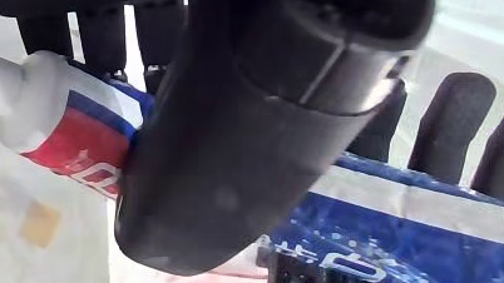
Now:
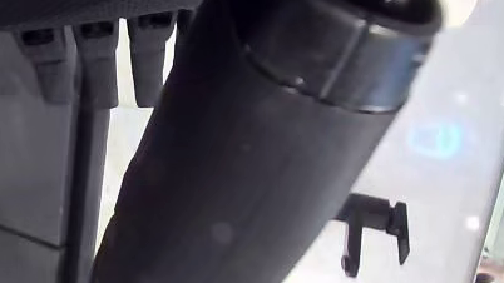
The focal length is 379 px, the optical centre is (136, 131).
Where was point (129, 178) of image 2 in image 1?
on the gripper
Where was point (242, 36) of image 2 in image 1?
on the gripper
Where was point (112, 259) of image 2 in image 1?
on the gripper
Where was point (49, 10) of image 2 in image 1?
on the gripper
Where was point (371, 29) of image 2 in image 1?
on the gripper
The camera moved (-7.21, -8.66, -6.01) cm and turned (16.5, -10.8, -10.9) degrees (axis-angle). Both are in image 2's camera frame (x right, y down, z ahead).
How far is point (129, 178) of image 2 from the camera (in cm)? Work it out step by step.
Match in image 1: it moves with the camera, so can't triangulate
Estimated depth ≈ 6.6 cm
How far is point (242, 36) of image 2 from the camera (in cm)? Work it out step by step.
Match in image 1: it moves with the camera, so can't triangulate
Estimated depth ≈ 4.7 cm
